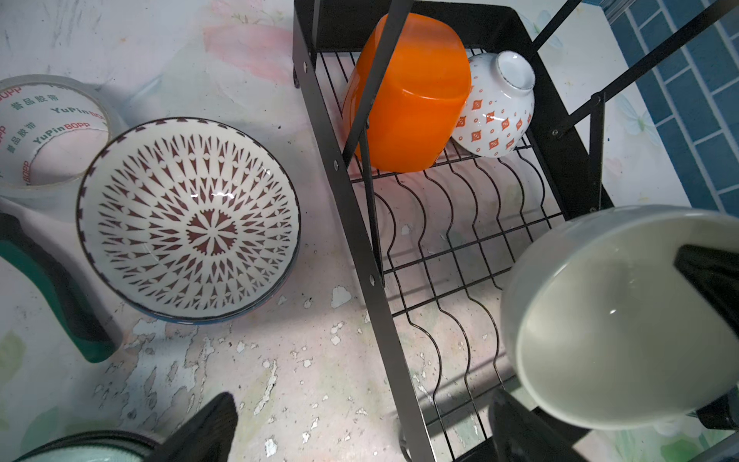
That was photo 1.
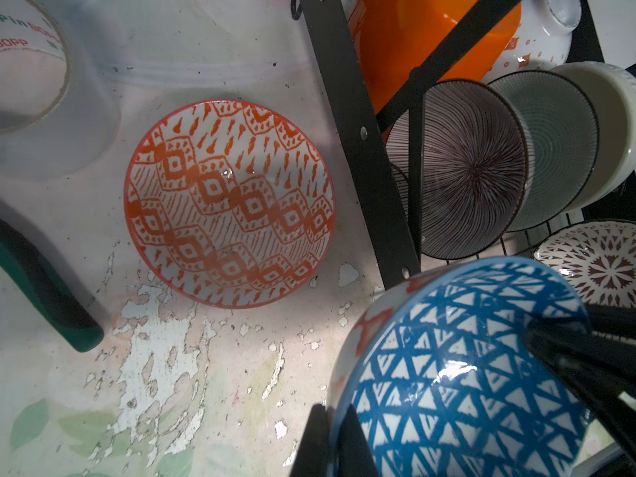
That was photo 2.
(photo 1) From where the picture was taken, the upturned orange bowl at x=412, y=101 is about 204 millimeters away.
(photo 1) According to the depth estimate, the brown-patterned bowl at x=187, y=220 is 190 millimeters from the camera.
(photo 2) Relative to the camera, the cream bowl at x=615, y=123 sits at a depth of 186 millimeters.
